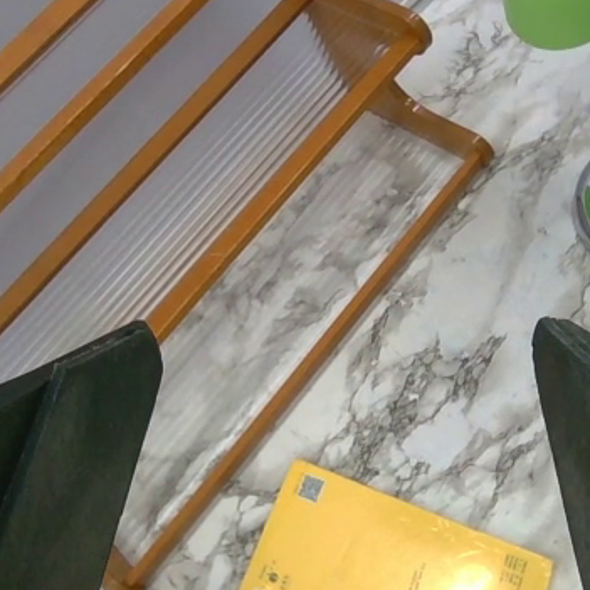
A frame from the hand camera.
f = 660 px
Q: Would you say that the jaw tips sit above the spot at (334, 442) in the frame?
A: Yes.
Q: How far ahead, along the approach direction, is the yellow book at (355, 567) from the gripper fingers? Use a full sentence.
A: In the pointing direction, the distance still to close between the jaws and the yellow book at (355, 567) is 5.2cm.
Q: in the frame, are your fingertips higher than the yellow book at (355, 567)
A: Yes.
